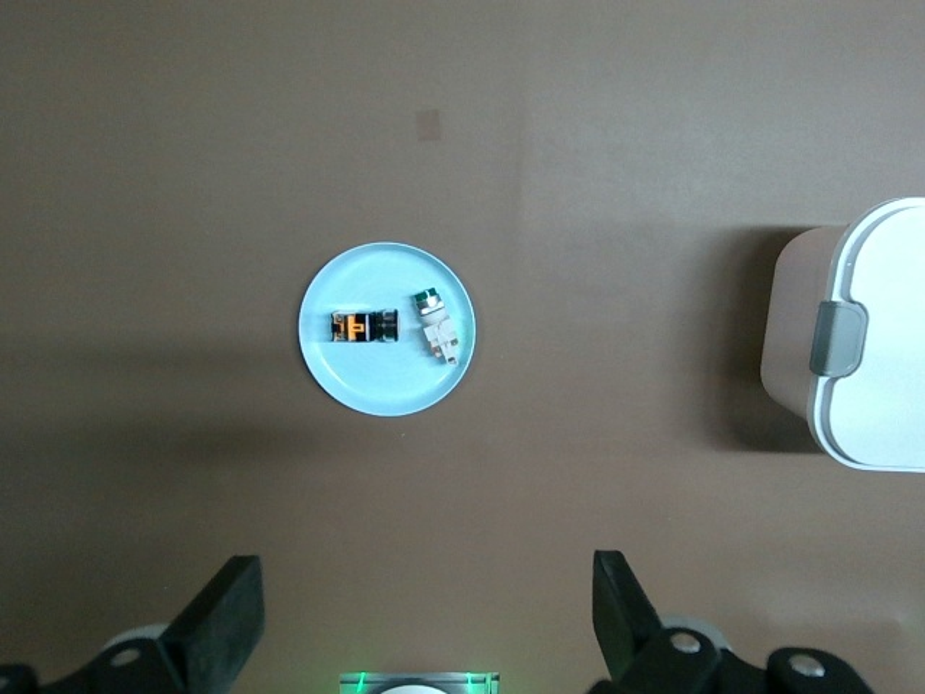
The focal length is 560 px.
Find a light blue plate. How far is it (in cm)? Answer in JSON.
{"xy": [377, 395], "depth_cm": 61.3}
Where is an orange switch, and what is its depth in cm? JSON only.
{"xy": [364, 328], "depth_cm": 58.7}
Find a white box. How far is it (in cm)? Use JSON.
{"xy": [885, 289], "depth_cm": 46.4}
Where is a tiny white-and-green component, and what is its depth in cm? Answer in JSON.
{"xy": [435, 331], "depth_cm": 57.4}
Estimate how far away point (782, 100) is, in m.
0.573
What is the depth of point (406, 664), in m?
0.687
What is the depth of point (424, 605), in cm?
67.2
